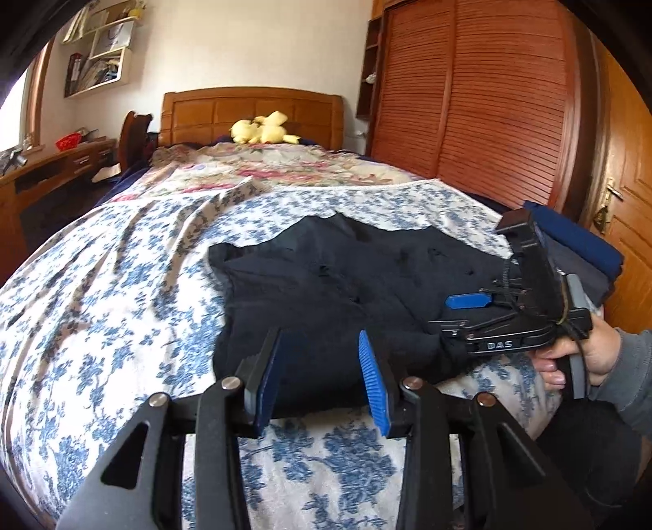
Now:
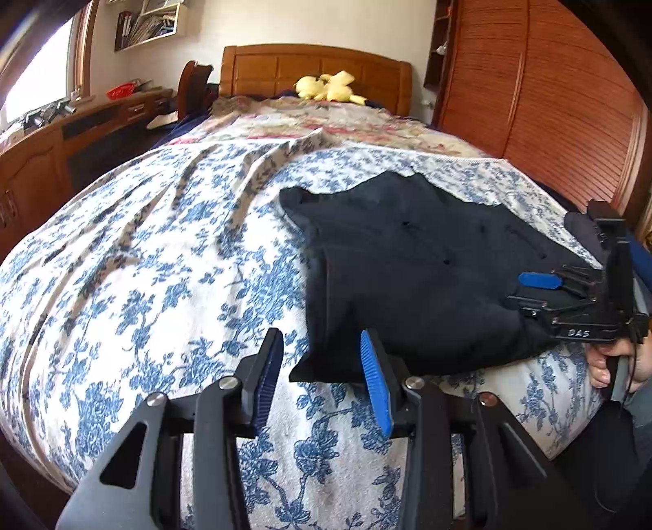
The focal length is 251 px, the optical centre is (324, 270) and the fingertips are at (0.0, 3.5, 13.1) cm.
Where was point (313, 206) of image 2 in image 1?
[236, 261]
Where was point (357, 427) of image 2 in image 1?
[279, 461]
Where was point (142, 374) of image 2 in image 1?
[101, 428]
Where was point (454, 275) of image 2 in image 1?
[365, 312]
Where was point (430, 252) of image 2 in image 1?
[341, 293]
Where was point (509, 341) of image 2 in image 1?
[426, 365]
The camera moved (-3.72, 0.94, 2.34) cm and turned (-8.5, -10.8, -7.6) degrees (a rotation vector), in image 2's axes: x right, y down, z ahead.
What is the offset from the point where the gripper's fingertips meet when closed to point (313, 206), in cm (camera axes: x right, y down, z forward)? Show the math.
In image 1: (236, 261)
Lens distortion: too large to triangulate
Estimated depth: about 32.3 cm
Right of the camera: about -1.4 cm
Down from the camera: about -8.6 cm
Offset = (right, down, depth) - fingertips = (-1.4, -8.6, 32.3) - (0.0, 3.5, 13.1) = (-1.4, -12.1, 19.2) cm
Is that point where the fingertips would close? no
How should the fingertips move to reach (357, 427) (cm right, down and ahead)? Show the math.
In image 1: (279, 461)
Lens distortion: too large to triangulate
Estimated depth: about 12.3 cm
Right of the camera: about 1.9 cm
Down from the camera: about 9.0 cm
Offset = (right, down, depth) - fingertips = (1.9, 9.0, 12.3) - (0.0, 3.5, 13.1) = (1.9, 5.5, -0.8) cm
Is that point where the fingertips would close? no
